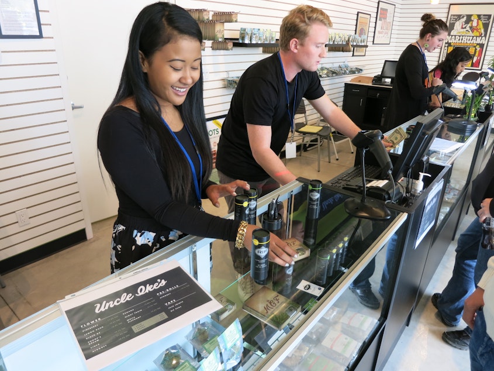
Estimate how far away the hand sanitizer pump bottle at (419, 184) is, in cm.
174.1
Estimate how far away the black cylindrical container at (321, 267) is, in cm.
127.6
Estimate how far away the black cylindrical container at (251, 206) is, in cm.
127.1
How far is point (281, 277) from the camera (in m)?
1.217
